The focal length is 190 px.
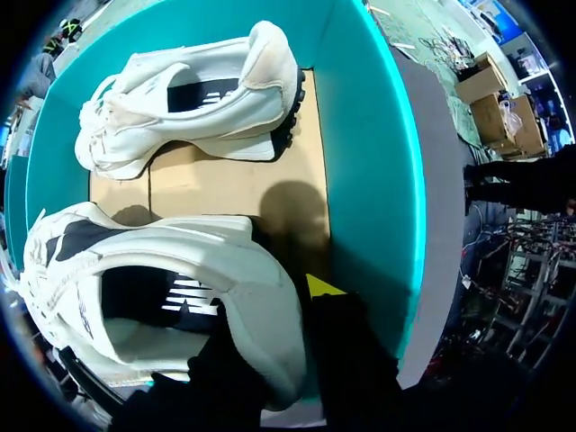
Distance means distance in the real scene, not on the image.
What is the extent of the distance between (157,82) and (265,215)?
0.161 metres

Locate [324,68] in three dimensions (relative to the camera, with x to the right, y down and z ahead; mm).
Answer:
(35, -140, 153)

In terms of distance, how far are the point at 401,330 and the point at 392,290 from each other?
0.082 ft

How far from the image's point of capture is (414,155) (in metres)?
0.068

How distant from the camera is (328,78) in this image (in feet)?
0.497

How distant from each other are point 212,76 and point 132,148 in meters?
0.099

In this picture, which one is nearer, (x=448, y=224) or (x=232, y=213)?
(x=232, y=213)

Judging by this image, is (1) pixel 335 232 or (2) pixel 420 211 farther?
(1) pixel 335 232

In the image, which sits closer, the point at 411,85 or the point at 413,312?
the point at 413,312

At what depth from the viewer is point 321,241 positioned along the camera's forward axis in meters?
0.201

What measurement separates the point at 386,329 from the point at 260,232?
14.9 cm

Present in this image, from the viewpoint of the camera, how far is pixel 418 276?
7.1cm

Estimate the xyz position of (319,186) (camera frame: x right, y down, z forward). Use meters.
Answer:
(0.031, -0.022, 0.200)

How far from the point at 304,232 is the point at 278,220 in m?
0.031

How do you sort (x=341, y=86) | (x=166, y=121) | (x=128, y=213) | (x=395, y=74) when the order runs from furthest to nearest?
(x=128, y=213), (x=341, y=86), (x=166, y=121), (x=395, y=74)

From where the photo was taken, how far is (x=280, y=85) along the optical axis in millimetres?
99

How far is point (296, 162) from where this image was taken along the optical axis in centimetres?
19.7

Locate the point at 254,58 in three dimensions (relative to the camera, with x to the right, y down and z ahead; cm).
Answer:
(-1.9, -7.9, 7.6)

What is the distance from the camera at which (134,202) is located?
181 millimetres

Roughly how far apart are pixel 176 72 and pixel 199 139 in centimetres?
6.1

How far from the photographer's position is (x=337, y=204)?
17.5 centimetres

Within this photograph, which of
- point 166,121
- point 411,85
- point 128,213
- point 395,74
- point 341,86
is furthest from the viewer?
point 411,85

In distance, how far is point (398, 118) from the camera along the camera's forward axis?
7.1 cm
